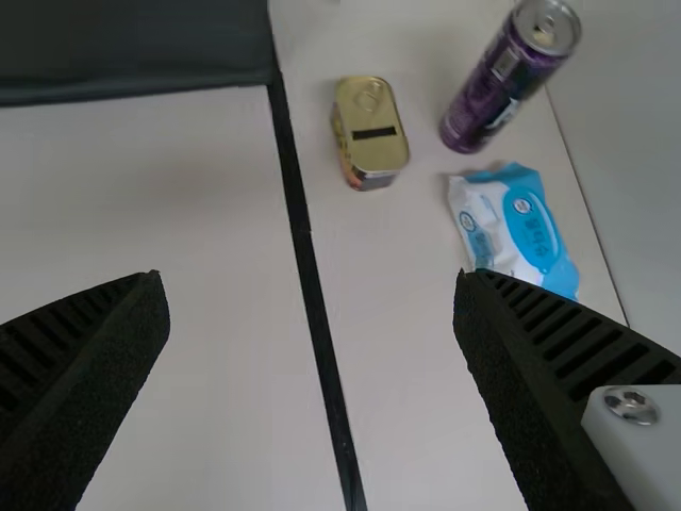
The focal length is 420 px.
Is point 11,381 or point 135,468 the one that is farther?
point 135,468

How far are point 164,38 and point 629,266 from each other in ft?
1.661

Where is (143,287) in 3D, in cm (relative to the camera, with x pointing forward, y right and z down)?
(10.2, -4.9, 0.8)

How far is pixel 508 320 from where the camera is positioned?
0.294 feet

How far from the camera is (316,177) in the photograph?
42.1 centimetres

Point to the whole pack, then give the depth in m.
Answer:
[520,230], 0.372 m

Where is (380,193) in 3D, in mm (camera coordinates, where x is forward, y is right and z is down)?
(426, 40, -63)

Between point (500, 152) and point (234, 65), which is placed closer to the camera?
point (234, 65)

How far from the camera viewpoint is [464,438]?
375 mm

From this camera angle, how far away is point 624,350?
7.6cm

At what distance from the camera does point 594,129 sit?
44.7cm

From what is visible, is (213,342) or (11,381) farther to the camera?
(213,342)

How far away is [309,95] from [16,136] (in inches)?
11.20

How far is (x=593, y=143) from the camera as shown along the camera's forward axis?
453mm

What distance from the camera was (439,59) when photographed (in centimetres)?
48.1

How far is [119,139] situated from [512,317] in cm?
42.2

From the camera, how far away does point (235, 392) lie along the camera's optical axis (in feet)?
1.179

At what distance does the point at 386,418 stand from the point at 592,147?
14.31 inches
